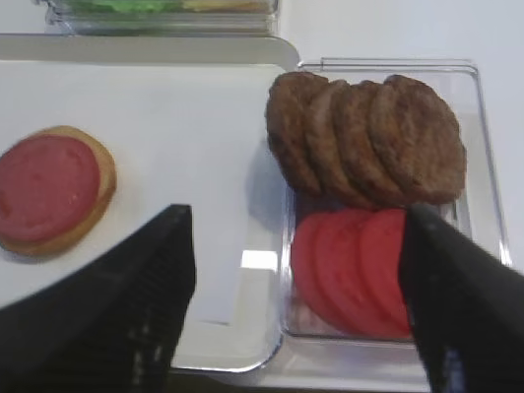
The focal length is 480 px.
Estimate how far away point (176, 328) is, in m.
0.11
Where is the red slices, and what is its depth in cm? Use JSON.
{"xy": [350, 266], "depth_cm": 28.9}
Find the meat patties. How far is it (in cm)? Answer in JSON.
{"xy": [374, 139], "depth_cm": 31.2}
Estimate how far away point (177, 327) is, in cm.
11.0
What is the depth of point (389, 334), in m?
0.27
